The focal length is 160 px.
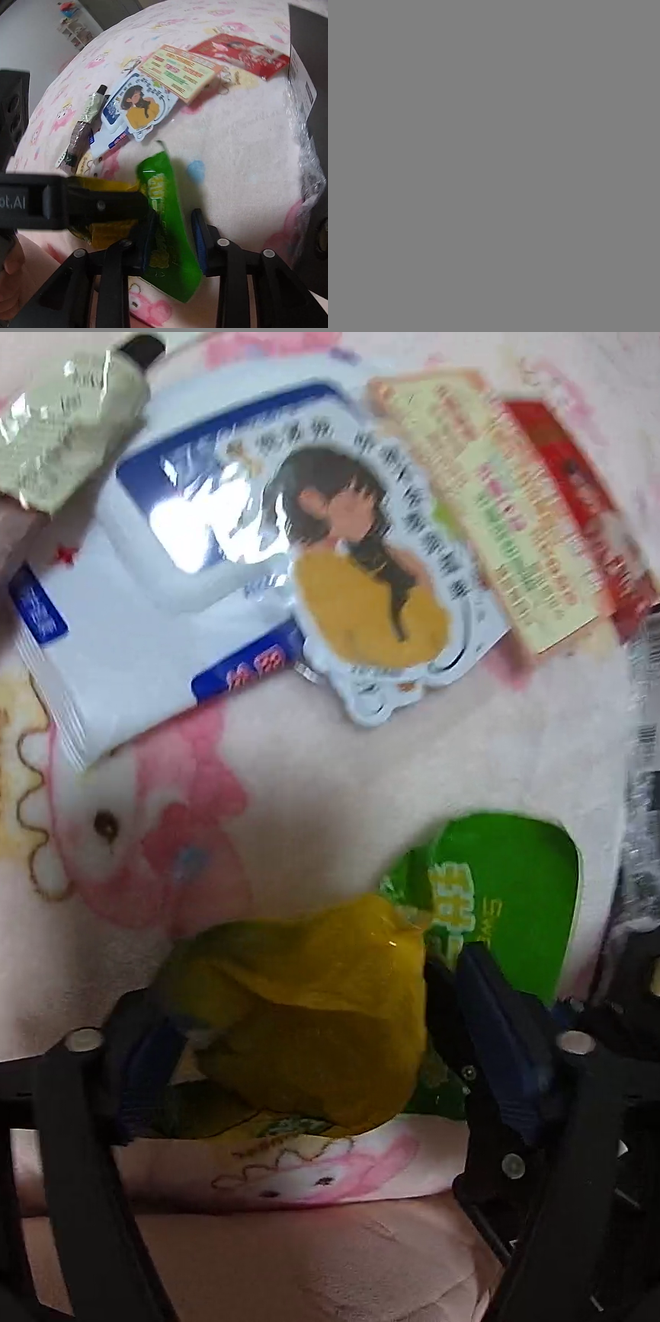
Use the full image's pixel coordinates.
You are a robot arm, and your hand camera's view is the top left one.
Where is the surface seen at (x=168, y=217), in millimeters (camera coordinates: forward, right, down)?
(102, 3, 36)

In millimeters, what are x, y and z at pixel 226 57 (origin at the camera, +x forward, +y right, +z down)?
(156, 79, -140)

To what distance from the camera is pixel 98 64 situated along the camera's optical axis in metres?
0.336

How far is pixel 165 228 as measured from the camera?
0.101 metres

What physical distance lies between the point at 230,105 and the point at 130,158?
4.32 inches

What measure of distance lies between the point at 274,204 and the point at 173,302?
10.9 cm

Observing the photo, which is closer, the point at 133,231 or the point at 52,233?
the point at 133,231

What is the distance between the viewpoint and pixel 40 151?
0.270 metres

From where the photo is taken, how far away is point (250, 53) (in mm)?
145

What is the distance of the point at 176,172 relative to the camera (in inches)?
4.87

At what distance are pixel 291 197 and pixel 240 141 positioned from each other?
0.191 ft

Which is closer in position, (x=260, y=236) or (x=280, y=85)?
(x=260, y=236)

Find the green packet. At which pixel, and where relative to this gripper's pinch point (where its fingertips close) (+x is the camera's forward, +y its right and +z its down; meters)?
[167,214], offset (-0.023, -0.006, -0.009)

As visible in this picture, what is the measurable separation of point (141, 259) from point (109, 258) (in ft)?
0.053

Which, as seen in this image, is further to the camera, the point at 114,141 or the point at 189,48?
the point at 189,48

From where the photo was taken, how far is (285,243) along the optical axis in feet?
0.230

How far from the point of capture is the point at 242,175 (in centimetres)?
10.1

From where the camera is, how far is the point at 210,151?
0.118 m
